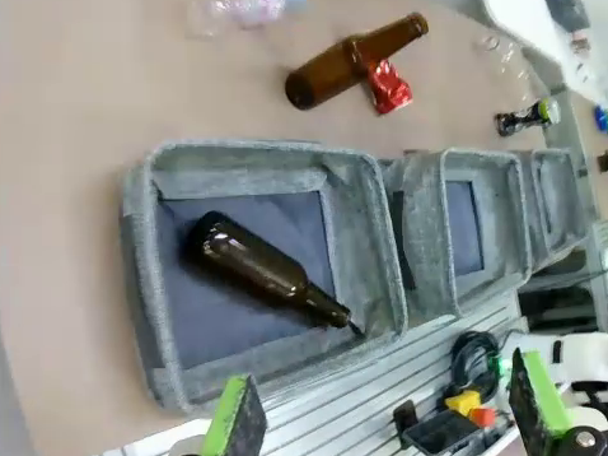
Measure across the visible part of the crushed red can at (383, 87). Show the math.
Physical span ≈ 4.6 cm
Endpoints: (372, 93), (401, 78)
Apparent span = √((401 - 372)² + (93 - 78)²) = 33 px
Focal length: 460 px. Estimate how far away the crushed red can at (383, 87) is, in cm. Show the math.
Distance from the camera = focal length · physical span / apparent span = 460 · 4.6 / 33 = 64.1 cm
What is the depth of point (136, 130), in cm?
39.1
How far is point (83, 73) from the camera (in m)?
0.35
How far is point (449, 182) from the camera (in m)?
0.75
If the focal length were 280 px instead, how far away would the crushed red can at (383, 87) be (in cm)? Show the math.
Distance from the camera = focal length · physical span / apparent span = 280 · 4.6 / 33 = 39.0 cm
